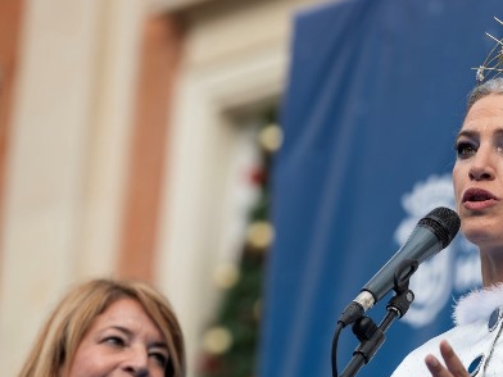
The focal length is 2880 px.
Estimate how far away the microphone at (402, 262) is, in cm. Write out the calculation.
Edge pixels: (455, 211), (341, 324)
Real size parallel to the image plane ≈ 28.7 cm
Size in pixels = √((455 - 341)² + (324 - 211)²) = 161 px
Distance from the camera = focal length · real size / size in pixels = 2880 · 28.7 / 161 = 513.4 cm
